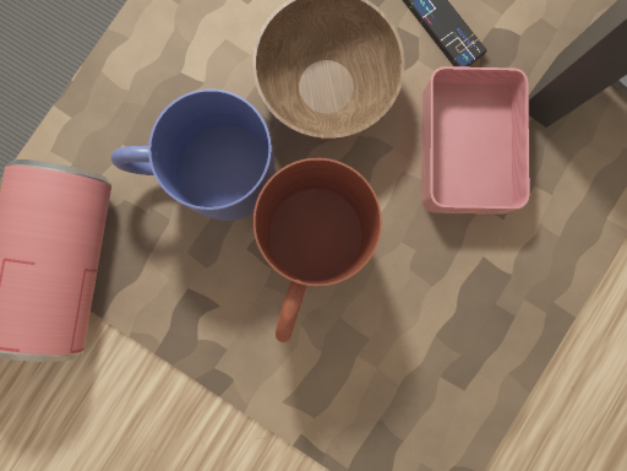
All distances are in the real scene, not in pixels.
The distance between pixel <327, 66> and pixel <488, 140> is 13.0 cm.
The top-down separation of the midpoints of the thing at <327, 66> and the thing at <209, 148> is 9.6 cm.
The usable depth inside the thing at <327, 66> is 4.6 cm.
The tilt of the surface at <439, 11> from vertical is 90°.
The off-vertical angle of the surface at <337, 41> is 45°.
